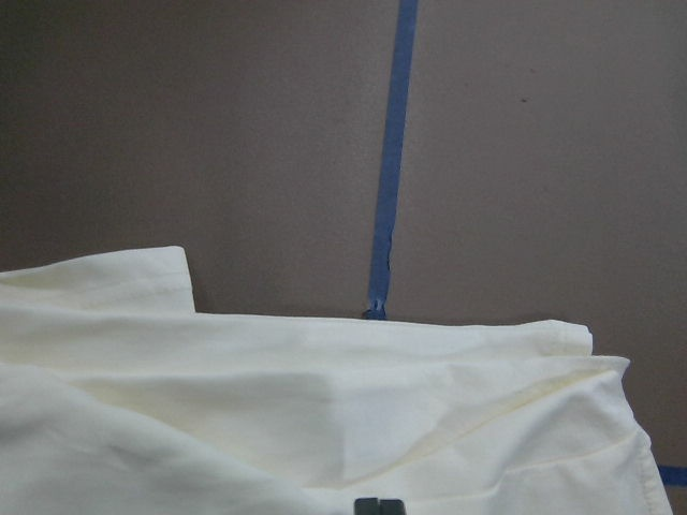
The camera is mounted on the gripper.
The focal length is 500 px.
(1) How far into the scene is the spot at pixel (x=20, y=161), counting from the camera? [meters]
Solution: 0.179 m
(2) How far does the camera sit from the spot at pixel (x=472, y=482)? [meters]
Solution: 0.206 m
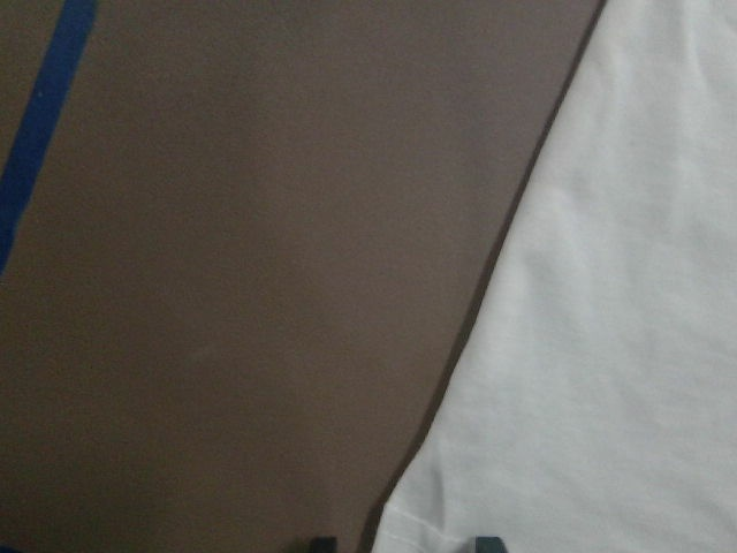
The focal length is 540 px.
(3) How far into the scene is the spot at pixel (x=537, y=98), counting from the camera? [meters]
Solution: 0.153 m
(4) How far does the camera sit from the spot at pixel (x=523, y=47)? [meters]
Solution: 0.153 m
